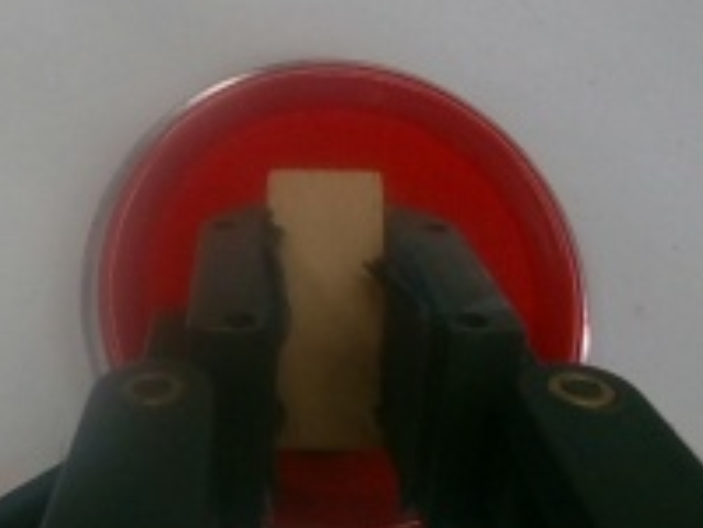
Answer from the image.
Q: ok so the round dish at 500,205 and the tan wooden block at 325,293, which one is further away from the camera in this shot
A: The round dish sits farther back.
Q: Estimate depth: the spot at pixel 100,371.
A: Around 122 mm.
Q: What's farther from the viewpoint: the spot at pixel 536,522 or the spot at pixel 107,29?
A: The spot at pixel 107,29 is deeper.
